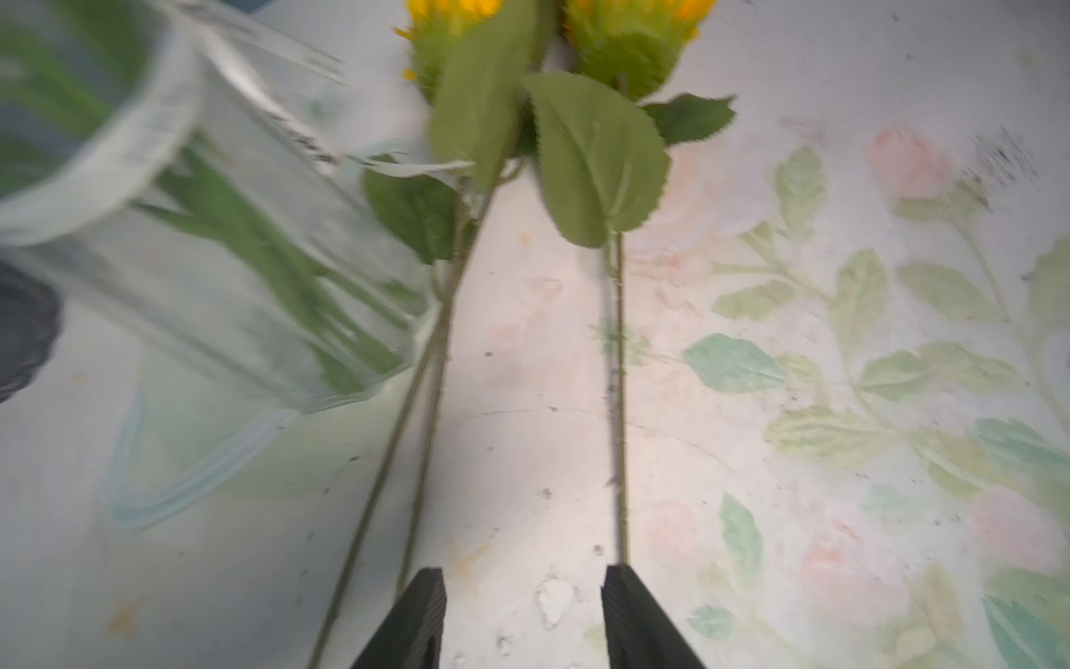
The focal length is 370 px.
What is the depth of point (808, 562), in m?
0.180
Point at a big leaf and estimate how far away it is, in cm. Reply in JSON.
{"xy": [481, 91], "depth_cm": 17.4}
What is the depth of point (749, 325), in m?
0.207
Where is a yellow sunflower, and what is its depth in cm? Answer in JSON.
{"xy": [630, 38], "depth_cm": 18.0}
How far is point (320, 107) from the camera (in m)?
0.266
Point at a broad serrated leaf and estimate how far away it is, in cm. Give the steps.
Location: (603, 159)
Endpoints: (539, 165), (663, 145)
Apparent span = √((663 - 539)² + (165 - 145)²) = 126 px
Actual span ≈ 6.2 cm
Depth = focal length × actual span / apparent span = 370 × 6.2 / 126 = 18.2 cm
